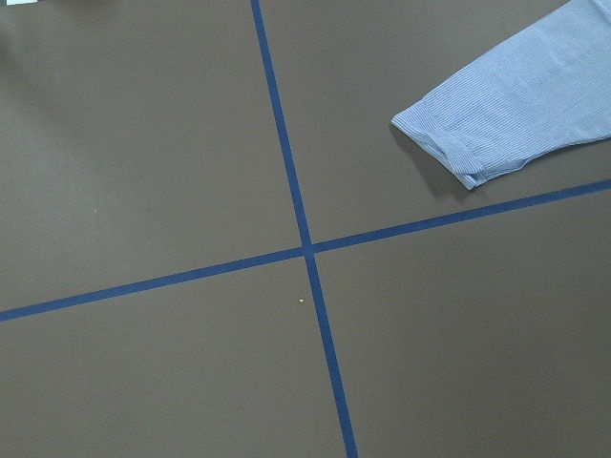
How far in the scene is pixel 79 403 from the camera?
0.431 m

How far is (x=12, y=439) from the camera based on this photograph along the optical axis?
42.6cm

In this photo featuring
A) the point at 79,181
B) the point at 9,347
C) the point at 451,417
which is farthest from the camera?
the point at 79,181

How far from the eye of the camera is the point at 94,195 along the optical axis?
487mm

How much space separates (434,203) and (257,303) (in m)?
0.211

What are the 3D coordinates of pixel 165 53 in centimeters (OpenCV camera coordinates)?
(-16.7, -21.2, 52.9)

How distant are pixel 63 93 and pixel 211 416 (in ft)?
1.327

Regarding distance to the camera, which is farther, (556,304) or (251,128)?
(251,128)

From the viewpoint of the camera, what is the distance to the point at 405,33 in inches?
20.42

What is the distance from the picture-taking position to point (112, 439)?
422 mm

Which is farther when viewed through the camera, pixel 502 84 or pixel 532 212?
pixel 502 84

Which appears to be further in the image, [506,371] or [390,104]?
[390,104]

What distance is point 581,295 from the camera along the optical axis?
1.419 ft

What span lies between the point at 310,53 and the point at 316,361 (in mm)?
345

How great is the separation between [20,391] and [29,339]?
51 millimetres

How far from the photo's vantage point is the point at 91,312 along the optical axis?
454mm

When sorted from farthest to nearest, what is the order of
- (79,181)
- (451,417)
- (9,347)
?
(79,181) → (9,347) → (451,417)

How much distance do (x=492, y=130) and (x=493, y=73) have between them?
0.071m

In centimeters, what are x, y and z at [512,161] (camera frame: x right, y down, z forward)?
(21.6, -7.4, 46.6)

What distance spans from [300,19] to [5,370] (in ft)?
1.640

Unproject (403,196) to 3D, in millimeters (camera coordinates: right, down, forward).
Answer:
(102, -38, 468)

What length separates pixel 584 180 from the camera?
1.516ft

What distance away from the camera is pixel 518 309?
17.02 inches
